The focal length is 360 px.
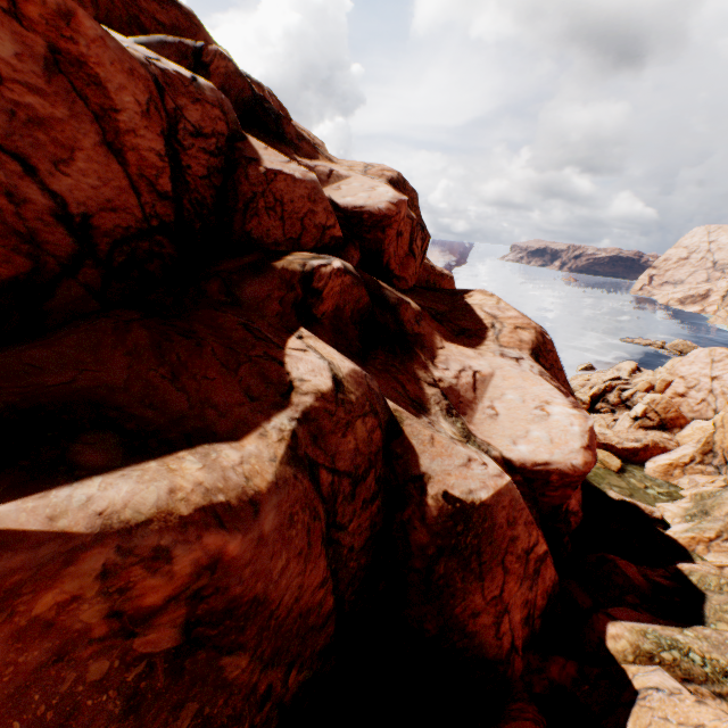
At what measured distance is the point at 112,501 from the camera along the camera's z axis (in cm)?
498

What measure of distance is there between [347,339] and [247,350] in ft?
18.2

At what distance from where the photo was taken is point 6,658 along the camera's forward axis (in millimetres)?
4027

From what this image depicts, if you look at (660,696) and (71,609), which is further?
(660,696)

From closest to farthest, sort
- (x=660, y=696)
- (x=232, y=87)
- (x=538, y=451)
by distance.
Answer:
(x=660, y=696), (x=538, y=451), (x=232, y=87)

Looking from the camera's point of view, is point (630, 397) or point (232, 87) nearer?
point (232, 87)

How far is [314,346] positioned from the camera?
11938 mm

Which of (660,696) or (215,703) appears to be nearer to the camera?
(215,703)

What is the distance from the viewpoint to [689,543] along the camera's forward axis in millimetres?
22891

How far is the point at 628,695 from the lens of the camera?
11.0 metres

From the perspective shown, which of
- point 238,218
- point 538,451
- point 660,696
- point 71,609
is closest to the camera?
point 71,609

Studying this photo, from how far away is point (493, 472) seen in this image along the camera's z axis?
38.4 ft

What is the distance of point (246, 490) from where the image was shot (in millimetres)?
6480

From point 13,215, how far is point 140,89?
6.62 meters

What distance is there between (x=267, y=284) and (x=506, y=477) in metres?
10.7

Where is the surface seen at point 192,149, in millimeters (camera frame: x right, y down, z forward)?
(-7198, -9015, 15305)

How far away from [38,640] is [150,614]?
1217 mm

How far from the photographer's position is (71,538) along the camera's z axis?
4402 mm

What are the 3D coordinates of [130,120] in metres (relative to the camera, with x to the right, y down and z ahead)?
(-8.25, -8.61, 12.85)

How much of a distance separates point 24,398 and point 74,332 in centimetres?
333

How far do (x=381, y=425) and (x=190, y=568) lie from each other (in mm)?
6984

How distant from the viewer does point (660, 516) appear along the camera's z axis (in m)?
24.7

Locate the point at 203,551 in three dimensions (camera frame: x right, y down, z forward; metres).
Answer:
(-2.35, 2.73, 5.31)
